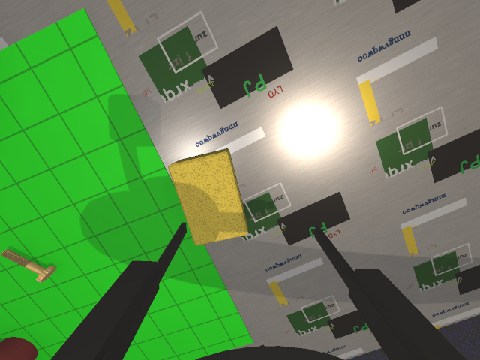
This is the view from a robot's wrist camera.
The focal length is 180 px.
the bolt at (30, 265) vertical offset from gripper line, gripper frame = down: 79 mm
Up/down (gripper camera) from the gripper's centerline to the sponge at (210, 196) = up
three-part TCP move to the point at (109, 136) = left: 150 mm / up: 74 mm / forward: 61 mm
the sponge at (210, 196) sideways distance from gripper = left: 39 mm
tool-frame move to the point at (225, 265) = left: 29 mm / down: 93 mm / forward: 63 mm
